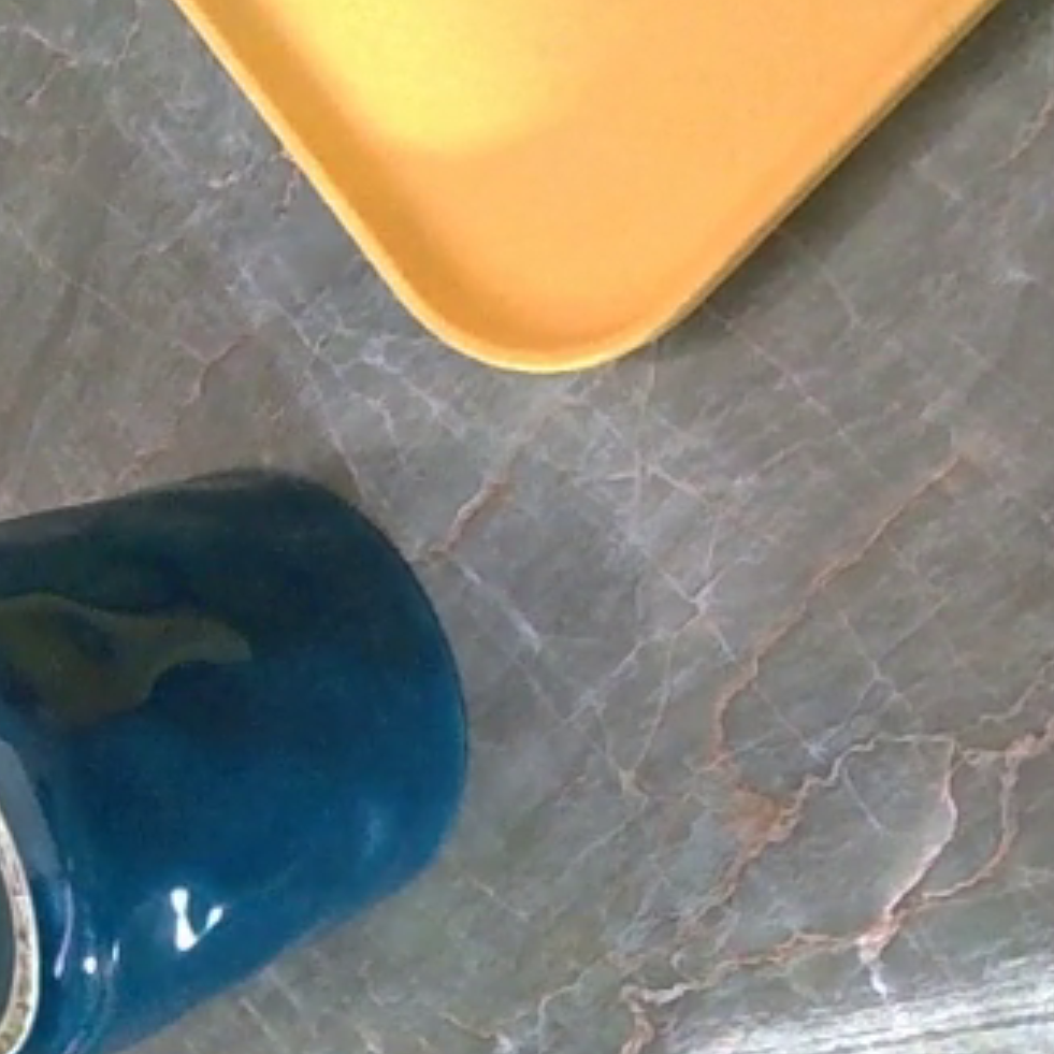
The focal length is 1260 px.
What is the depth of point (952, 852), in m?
0.19
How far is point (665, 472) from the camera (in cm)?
19.7
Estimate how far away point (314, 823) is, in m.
0.20
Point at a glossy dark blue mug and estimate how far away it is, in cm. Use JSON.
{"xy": [72, 762], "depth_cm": 16.8}
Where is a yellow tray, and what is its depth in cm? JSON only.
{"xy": [552, 133], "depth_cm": 18.7}
